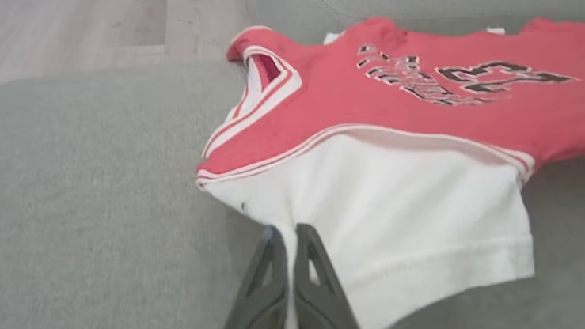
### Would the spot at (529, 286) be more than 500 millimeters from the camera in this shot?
no

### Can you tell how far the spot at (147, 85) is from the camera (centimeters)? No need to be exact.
Approximately 34 centimeters.

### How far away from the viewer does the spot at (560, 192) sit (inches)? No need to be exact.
10 inches or so.

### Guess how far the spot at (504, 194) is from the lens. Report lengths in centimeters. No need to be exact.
Looks like 17 centimeters.

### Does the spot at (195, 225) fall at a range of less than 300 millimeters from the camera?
yes

